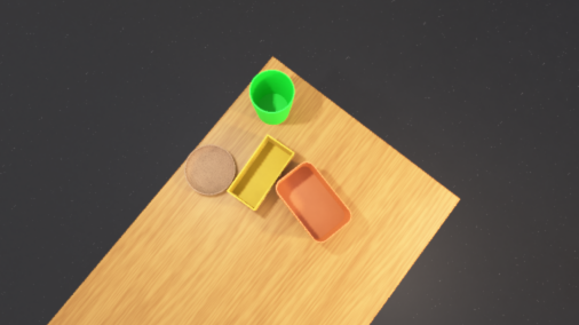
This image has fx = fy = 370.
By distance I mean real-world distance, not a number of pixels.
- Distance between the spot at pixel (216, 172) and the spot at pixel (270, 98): 215mm
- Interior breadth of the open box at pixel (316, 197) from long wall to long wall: 94mm
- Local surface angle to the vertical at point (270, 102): 90 degrees
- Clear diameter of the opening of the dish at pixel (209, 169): 110mm
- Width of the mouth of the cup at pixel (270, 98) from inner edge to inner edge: 87mm
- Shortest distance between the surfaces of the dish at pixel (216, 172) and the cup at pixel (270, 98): 107mm
